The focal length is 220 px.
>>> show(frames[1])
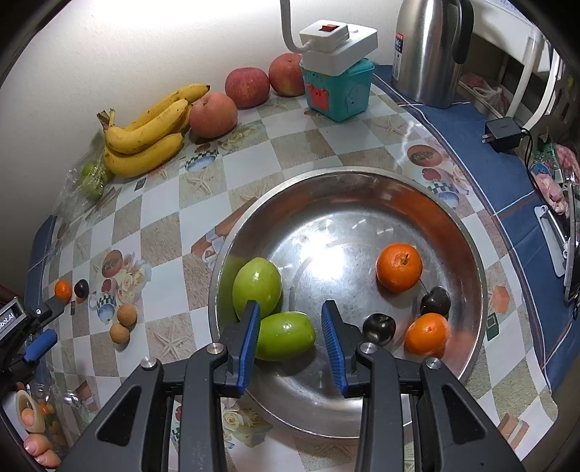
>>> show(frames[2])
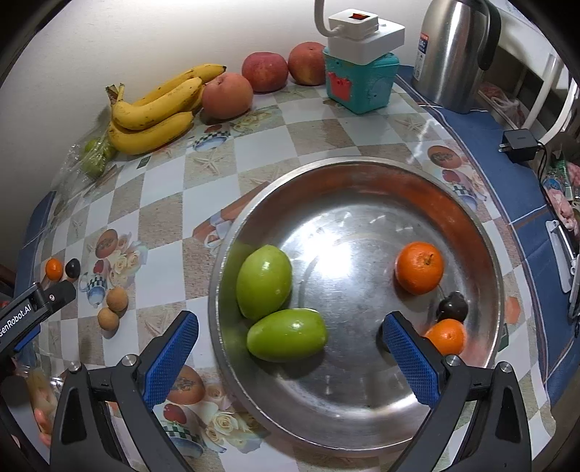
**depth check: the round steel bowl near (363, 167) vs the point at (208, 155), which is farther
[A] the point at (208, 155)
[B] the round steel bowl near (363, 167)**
A

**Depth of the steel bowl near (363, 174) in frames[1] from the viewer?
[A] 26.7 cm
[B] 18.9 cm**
B

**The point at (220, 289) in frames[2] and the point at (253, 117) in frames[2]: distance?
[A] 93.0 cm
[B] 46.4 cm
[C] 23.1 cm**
C

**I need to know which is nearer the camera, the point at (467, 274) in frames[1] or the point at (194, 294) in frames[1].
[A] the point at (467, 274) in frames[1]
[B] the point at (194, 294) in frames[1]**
A

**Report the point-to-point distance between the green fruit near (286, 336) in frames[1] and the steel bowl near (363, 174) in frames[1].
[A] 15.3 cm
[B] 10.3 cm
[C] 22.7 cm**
A

